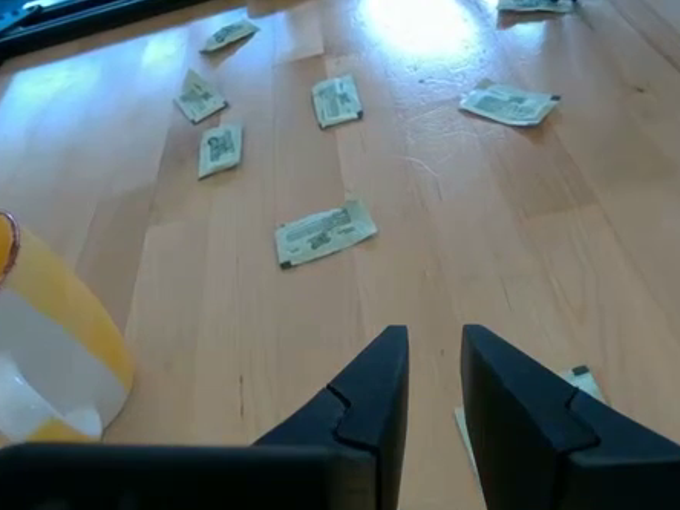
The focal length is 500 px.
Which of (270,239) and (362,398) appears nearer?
(362,398)

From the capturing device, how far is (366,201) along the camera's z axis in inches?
12.42

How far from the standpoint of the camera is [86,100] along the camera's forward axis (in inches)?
19.71

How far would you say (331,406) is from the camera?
6.8cm

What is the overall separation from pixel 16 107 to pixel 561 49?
0.52 meters

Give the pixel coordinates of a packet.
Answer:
(582, 383)

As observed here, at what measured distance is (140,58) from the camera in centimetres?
53.4

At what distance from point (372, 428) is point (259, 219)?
0.908ft

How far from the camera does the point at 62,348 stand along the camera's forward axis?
0.21 m

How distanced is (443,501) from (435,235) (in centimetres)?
14.3

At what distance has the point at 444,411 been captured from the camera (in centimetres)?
21.8

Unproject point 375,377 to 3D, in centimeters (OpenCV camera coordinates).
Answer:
(0.6, 1.9, 7.8)

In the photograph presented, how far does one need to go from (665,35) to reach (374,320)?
0.30 m

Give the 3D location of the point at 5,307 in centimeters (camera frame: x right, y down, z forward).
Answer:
(-12.3, 1.9, 19.0)

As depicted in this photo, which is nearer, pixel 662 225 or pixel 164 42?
pixel 662 225

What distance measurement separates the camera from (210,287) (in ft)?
0.99

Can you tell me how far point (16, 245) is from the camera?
0.663 feet

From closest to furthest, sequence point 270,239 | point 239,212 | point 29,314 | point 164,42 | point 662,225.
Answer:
1. point 29,314
2. point 662,225
3. point 270,239
4. point 239,212
5. point 164,42
